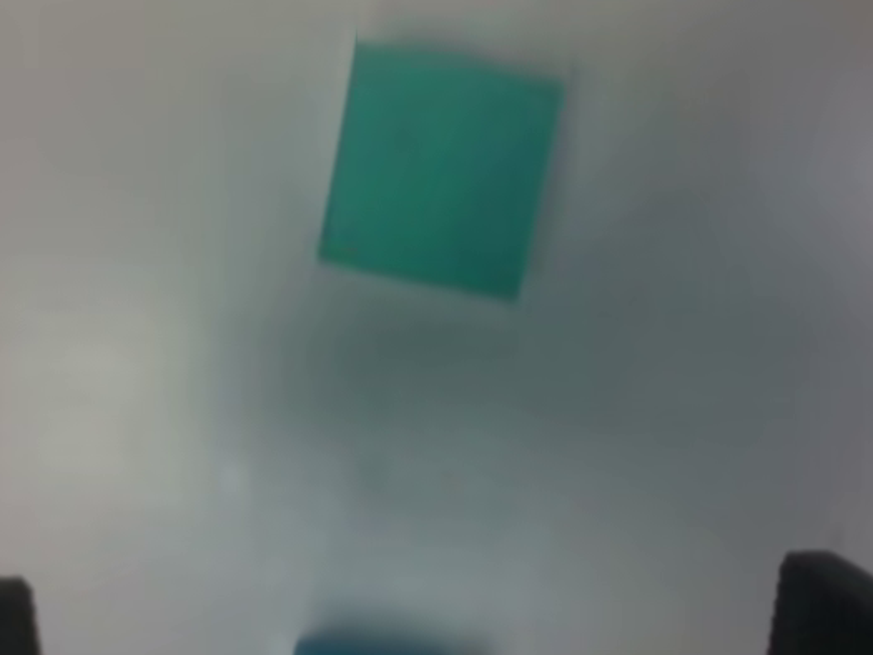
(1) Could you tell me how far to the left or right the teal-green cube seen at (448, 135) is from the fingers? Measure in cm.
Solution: right by 1.9cm
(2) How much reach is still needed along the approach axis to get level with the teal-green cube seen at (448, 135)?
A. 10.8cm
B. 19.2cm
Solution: A
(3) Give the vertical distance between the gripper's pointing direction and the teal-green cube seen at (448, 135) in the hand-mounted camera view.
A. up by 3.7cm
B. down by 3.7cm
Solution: A
